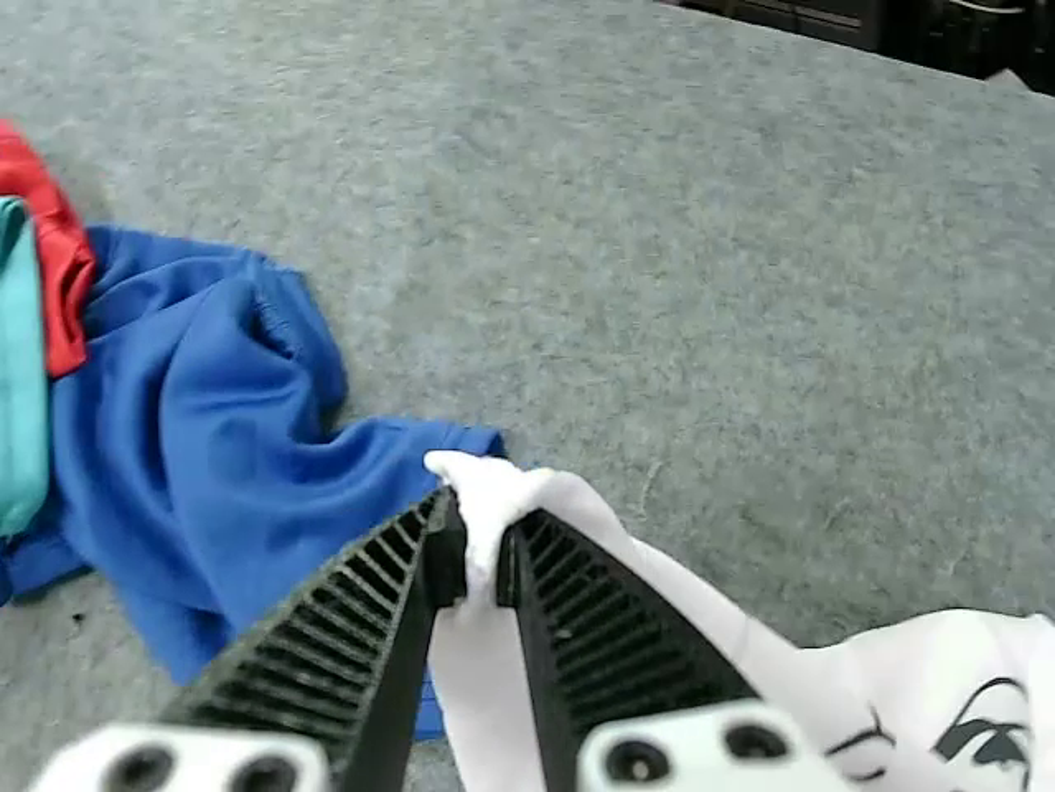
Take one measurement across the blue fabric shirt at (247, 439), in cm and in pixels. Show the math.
Physical span ≈ 15.0 cm
Edge pixels: (148, 645), (313, 303)
Apparent span = √((313 − 148)² + (645 − 303)²) = 380 px
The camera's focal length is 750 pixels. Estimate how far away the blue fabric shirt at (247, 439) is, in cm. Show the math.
Distance from the camera = focal length × physical span ÷ apparent span = 750 × 15.0 ÷ 380 = 29.6 cm
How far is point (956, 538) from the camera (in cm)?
30.2
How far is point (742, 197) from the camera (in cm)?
36.5
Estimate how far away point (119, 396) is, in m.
0.301
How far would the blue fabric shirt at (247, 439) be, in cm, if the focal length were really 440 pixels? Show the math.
Distance from the camera = focal length × physical span ÷ apparent span = 440 × 15.0 ÷ 380 = 17.4 cm
